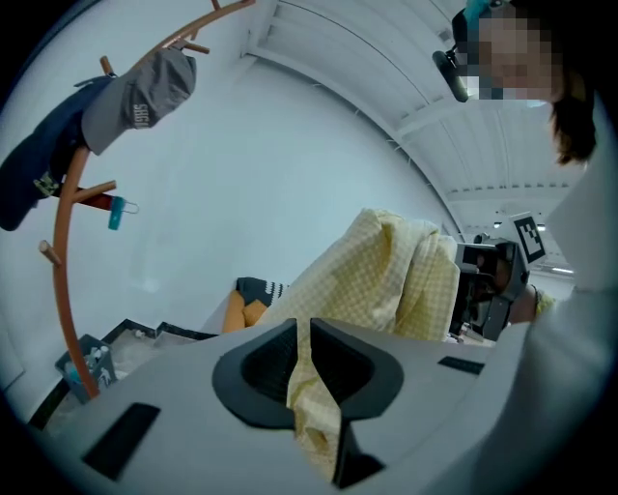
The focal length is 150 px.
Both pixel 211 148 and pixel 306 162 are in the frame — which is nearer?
pixel 211 148

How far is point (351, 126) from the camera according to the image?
1.291 metres

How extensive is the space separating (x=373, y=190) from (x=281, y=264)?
1.271 m

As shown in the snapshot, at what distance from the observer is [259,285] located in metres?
1.035

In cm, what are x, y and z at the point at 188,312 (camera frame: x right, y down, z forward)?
(-88.0, 48.4, 87.6)

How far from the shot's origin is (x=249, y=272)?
3.433 ft

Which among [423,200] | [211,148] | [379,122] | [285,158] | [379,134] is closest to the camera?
[211,148]

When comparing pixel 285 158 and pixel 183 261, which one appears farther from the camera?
pixel 285 158

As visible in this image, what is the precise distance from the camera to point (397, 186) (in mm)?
1657

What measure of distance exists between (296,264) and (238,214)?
59.6 cm

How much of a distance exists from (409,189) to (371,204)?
947 mm

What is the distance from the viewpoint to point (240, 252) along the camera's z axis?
1009 millimetres

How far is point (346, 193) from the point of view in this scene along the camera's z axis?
1333 mm

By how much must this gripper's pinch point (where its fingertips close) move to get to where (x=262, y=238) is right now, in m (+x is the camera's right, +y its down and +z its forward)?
(-0.330, -0.132, 0.953)

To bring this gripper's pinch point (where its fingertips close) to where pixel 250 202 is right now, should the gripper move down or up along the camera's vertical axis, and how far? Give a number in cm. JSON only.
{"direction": "up", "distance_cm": 39.3}

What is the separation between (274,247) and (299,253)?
218mm

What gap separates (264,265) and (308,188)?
2.402 ft

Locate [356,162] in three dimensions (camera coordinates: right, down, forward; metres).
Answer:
(0.543, -0.906, 1.357)

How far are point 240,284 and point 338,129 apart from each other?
5.632 feet

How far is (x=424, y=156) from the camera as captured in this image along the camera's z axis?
1571 mm

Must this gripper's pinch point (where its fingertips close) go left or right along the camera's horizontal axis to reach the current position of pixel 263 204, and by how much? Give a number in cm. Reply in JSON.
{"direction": "left", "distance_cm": 32.2}

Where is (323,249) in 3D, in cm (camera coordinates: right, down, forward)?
(16.7, 1.0, 128.8)

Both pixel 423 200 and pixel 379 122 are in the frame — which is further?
pixel 423 200

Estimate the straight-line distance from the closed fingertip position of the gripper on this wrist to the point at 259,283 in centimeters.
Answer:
101.8

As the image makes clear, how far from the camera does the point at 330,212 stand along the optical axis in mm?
1284

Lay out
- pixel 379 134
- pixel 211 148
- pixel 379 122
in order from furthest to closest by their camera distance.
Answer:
1. pixel 379 134
2. pixel 379 122
3. pixel 211 148

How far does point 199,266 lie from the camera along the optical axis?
2.923 feet
